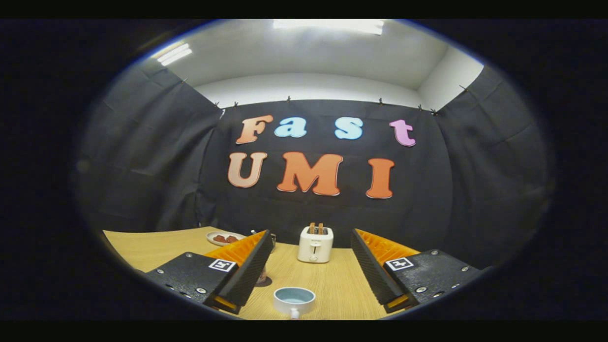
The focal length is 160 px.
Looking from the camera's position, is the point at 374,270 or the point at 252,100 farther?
the point at 252,100

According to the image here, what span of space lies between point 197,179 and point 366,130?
1415 millimetres

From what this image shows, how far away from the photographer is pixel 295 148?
1.08 metres

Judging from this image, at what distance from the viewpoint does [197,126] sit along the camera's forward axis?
1182 millimetres

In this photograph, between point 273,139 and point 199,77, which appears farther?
point 199,77

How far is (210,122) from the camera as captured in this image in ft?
4.31

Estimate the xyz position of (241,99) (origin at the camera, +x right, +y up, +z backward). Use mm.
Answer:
(-762, 1000, -1679)

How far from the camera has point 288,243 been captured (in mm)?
912

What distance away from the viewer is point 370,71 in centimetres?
136.9

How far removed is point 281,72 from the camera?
1.69m

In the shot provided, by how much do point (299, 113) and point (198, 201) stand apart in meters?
1.18

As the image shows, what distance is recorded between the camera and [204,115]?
48.72 inches

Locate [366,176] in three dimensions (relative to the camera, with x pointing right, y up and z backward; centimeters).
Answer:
(36.6, -3.8, -89.9)

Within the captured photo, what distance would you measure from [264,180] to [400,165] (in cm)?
89.7

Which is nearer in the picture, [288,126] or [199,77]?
[288,126]

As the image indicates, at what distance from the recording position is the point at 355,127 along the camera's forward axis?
3.277 feet

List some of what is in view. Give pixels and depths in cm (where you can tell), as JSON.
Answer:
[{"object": "light blue cup", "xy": [294, 299]}, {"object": "small plate", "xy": [224, 237]}, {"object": "wooden table", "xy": [332, 288], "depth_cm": 36.0}, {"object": "white toaster", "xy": [315, 244], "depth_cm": 52.3}]

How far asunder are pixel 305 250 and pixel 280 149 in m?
0.79
